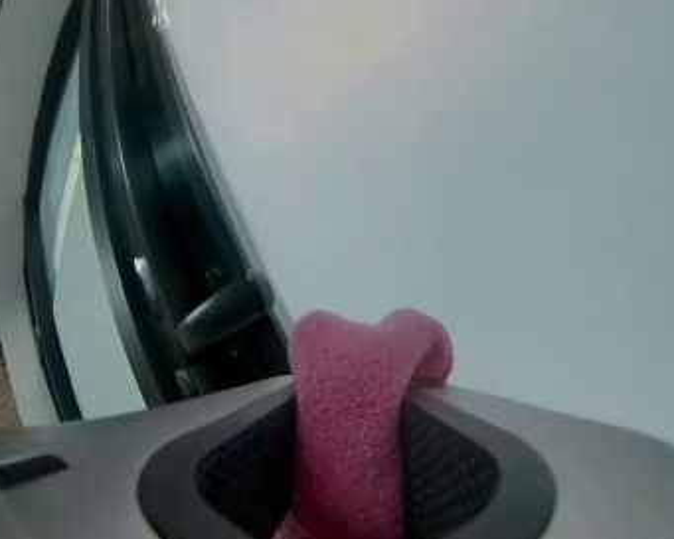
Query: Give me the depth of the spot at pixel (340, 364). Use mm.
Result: 95 mm.
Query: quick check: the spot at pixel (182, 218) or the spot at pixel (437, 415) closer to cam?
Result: The spot at pixel (437, 415).
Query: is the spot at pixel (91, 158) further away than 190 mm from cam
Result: Yes.
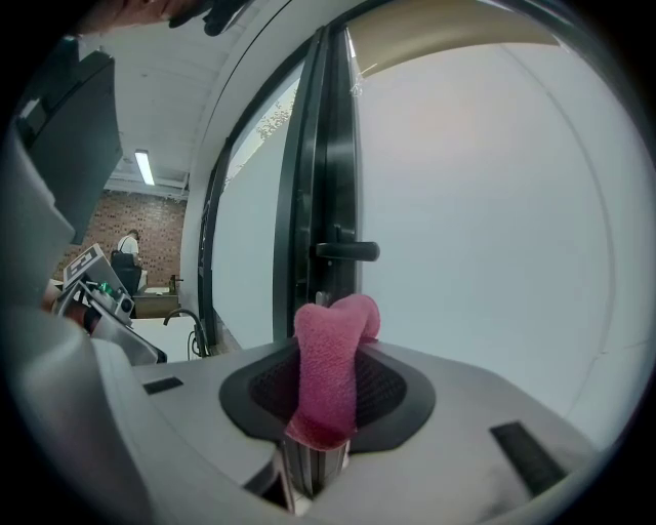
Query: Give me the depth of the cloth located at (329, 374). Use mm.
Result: 86 mm.
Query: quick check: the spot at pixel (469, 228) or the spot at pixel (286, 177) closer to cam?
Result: The spot at pixel (469, 228).
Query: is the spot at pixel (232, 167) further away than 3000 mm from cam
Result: No.
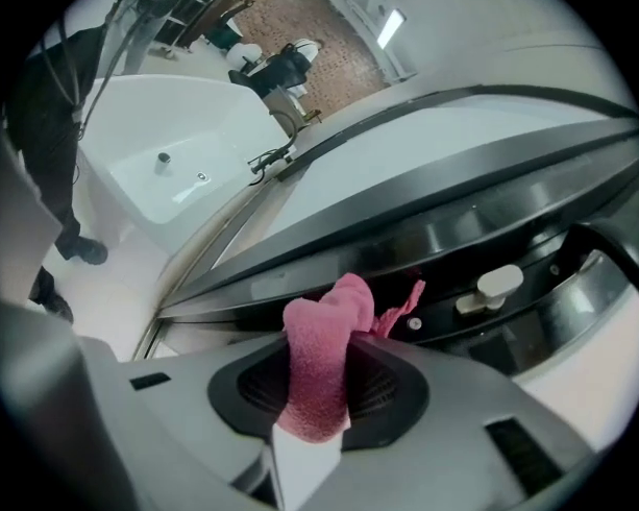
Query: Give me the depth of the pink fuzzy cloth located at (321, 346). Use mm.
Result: 86 mm.
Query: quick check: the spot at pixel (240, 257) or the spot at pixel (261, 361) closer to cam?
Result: The spot at pixel (261, 361).
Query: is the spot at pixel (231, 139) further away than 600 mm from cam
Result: Yes.
